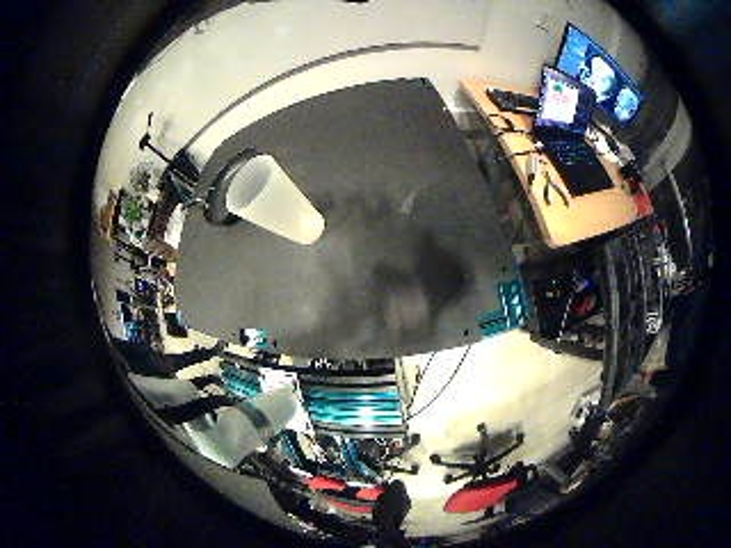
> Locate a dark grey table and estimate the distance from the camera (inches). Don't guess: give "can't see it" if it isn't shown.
(387,172), 15.1 inches
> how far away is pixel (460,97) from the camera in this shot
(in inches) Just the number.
27.8
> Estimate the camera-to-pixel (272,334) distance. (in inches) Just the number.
10.4
